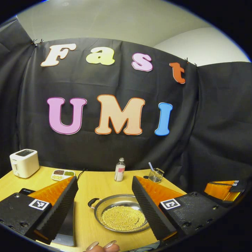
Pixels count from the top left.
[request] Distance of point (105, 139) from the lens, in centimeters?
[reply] 77.3
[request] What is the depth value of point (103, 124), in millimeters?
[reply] 745
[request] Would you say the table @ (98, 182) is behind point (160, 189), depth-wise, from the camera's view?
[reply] yep
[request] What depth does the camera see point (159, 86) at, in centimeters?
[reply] 83.9
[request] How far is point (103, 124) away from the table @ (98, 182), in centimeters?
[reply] 43.8
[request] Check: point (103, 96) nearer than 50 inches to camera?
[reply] yep
